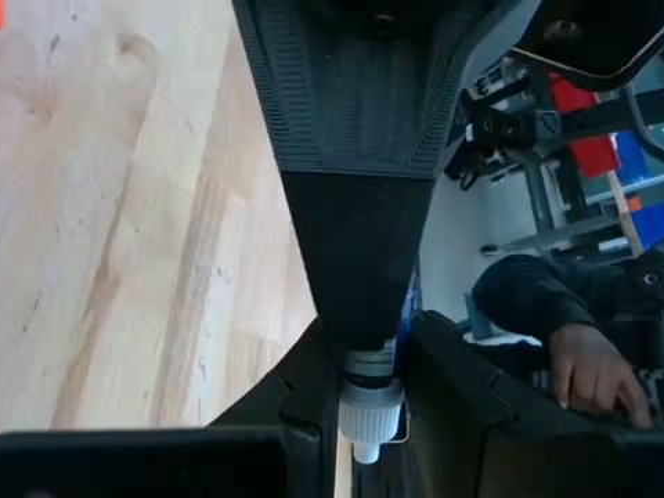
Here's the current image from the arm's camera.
whether pixel (307, 293) is farther from the viewer than pixel (349, 96)
[A] Yes
[B] No
Answer: A
Would you say pixel (277, 46) sits under 3 cm away from the camera?
[A] Yes
[B] No
Answer: B
When you look at this picture and think about how far things are from the camera, which would you say is nearer, pixel (162, 280) or pixel (198, 159)?
[A] pixel (162, 280)
[B] pixel (198, 159)
Answer: A
How much distance lies between pixel (162, 280) and pixel (349, 96), point to point?
[A] 14.2 cm
[B] 23.3 cm
Answer: B
What is the range offset of pixel (181, 204) behind pixel (31, 237)?
[A] 7.9 cm
[B] 14.1 cm
Answer: A
Estimate, in the real 3D scene, the distance from pixel (198, 159) to pixel (307, 293).
[A] 25.8 cm
[B] 13.7 cm
[C] 7.3 cm
[D] 3.9 cm
Answer: B
Find the distance between pixel (277, 46) and pixel (181, 204).
[A] 25.2 cm
[B] 14.3 cm
Answer: A
